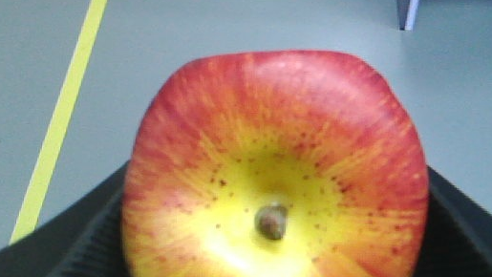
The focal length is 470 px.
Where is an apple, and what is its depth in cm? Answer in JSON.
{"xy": [275, 201], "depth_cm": 10.7}
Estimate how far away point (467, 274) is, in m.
0.091
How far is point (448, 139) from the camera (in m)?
1.226
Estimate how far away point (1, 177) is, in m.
1.318
